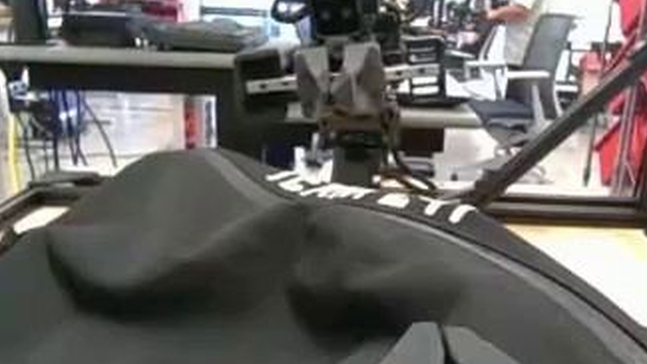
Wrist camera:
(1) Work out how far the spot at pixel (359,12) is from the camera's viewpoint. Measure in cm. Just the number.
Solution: 58.7
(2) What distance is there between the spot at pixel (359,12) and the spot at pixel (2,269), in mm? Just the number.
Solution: 352
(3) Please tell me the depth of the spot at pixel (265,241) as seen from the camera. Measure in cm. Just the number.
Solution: 30.6
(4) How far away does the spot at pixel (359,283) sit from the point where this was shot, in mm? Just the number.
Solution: 227
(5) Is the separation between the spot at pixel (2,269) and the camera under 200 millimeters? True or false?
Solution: false
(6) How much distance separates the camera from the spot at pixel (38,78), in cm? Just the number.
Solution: 114.5
